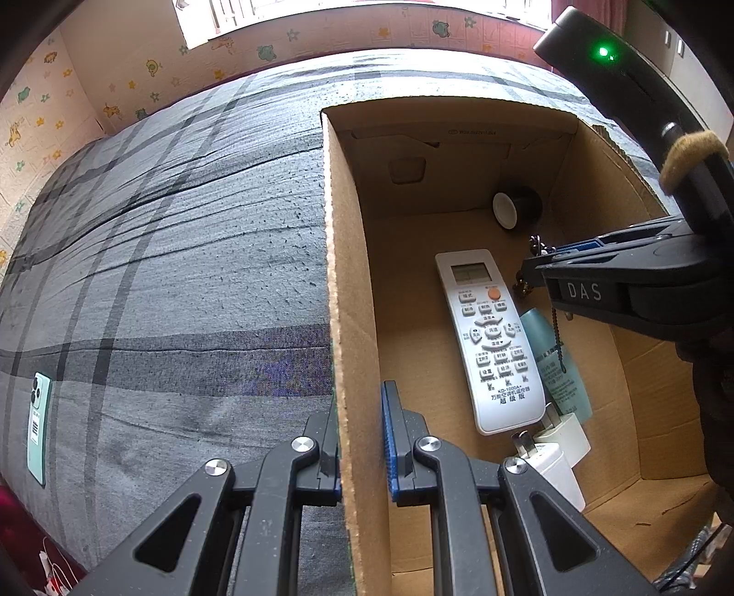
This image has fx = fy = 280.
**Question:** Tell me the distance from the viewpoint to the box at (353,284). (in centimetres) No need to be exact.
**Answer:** 11 cm

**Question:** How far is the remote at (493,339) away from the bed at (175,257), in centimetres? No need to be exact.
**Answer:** 32 cm

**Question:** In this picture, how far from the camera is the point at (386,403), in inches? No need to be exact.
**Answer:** 4 in

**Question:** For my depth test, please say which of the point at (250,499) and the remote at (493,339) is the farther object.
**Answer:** the remote at (493,339)

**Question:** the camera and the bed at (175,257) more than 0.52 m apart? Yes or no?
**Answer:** no

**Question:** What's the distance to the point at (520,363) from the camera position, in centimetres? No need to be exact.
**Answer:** 15 cm

